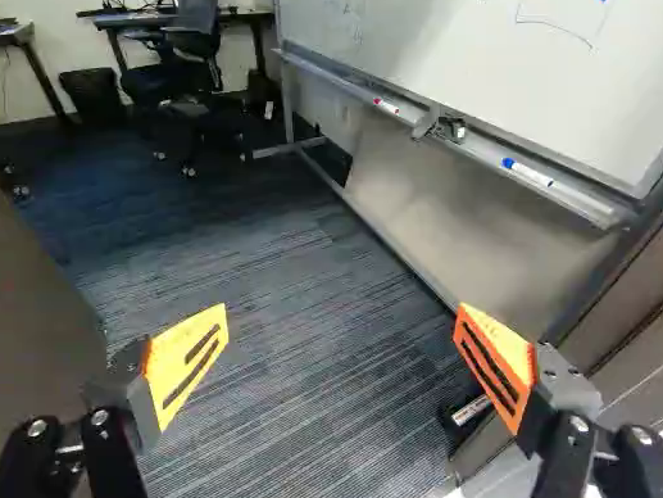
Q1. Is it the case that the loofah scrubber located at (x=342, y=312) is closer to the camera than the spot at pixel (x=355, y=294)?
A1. can't see any loofah scrubber

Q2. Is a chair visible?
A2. yep

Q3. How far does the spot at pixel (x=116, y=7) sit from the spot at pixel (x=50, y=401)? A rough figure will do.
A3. 2.8 meters

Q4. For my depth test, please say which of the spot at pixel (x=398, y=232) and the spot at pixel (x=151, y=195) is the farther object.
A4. the spot at pixel (x=151, y=195)

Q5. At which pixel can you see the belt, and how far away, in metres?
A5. belt not visible

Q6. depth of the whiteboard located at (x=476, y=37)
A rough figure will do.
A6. 0.7 meters

